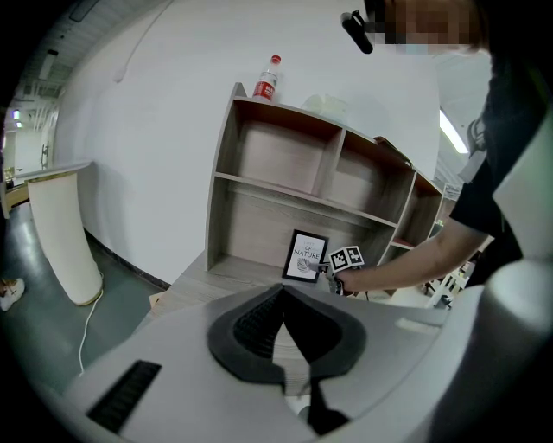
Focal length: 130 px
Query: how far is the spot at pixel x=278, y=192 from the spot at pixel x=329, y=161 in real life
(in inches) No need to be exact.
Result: 8 in
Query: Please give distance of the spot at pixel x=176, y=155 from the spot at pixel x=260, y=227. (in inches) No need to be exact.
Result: 18 in
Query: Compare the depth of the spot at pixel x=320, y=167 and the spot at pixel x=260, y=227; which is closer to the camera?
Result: the spot at pixel x=320, y=167
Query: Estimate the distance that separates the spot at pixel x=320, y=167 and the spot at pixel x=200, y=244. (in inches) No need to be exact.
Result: 23 in
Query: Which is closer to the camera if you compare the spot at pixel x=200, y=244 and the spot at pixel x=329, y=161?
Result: the spot at pixel x=329, y=161
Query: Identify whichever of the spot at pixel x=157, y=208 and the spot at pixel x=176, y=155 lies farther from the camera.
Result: the spot at pixel x=157, y=208
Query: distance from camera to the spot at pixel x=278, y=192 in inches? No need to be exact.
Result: 18 in
